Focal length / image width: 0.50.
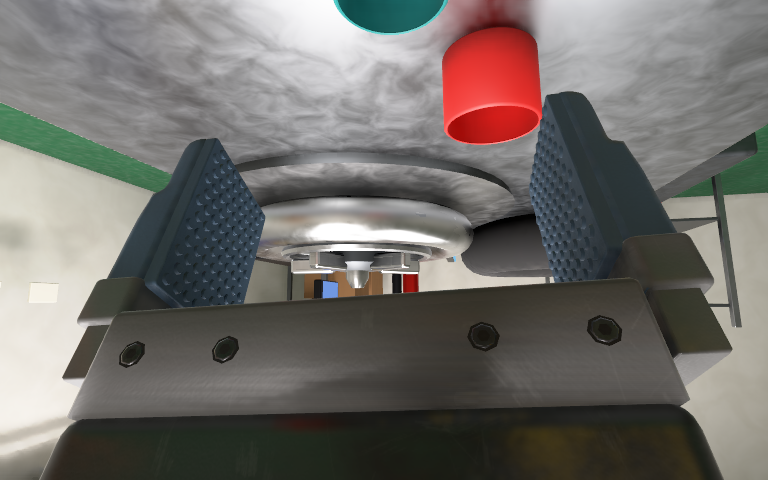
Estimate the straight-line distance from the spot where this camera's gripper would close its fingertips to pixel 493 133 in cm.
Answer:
42.5

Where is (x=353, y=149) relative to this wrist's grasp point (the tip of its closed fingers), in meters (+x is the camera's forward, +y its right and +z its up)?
(0.639, -0.058, 0.150)

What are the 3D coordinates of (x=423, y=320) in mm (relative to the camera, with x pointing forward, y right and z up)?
(66, 6, -13)

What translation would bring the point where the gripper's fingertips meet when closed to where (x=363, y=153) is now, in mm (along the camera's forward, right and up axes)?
(655, -40, 146)

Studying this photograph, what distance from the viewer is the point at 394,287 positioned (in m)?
2.820

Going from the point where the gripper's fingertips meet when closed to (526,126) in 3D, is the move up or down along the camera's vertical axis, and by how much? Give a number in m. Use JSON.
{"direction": "up", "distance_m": 0.114}

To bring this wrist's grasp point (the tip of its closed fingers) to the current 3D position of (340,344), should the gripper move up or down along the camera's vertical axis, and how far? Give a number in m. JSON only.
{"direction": "down", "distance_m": 0.041}

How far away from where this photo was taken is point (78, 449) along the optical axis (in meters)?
0.061

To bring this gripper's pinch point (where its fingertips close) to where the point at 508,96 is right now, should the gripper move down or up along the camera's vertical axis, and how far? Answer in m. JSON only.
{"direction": "up", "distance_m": 0.123}

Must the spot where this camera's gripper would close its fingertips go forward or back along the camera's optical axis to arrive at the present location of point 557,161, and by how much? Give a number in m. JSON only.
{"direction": "back", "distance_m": 0.028}

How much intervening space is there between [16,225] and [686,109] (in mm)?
3670

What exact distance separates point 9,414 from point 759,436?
20.742 feet

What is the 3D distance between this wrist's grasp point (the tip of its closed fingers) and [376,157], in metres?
0.667

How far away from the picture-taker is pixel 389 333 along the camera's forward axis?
2.56 inches

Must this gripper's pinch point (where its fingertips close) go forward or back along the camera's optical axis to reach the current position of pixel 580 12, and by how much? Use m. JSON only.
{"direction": "forward", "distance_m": 0.277}

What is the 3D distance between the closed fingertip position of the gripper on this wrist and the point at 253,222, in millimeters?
50

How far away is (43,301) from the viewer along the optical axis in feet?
8.707

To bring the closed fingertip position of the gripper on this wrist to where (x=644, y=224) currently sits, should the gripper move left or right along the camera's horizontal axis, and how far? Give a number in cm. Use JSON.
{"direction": "right", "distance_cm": 5.1}

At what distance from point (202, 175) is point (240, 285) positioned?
0.118 feet

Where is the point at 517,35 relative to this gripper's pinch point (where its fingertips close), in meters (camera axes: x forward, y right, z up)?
(0.294, 0.142, 0.193)
